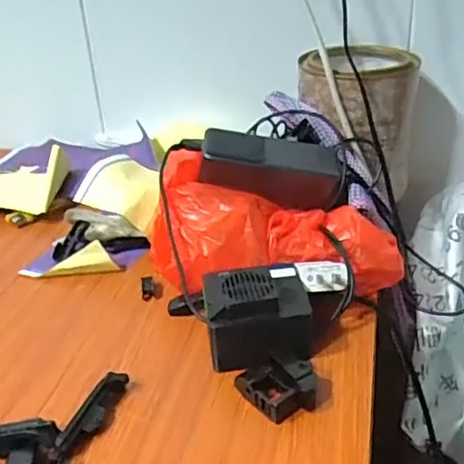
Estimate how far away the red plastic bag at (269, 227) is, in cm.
50.9
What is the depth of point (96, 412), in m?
0.388
